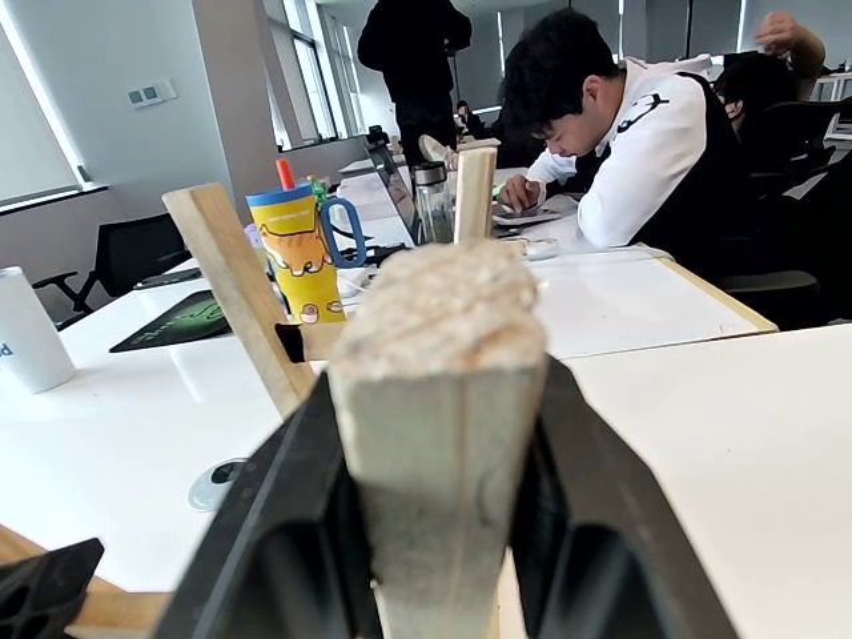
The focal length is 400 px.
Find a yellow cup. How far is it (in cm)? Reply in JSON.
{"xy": [285, 216], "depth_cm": 51.3}
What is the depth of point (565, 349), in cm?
45.4
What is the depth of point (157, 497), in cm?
35.4
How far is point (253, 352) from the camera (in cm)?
16.2
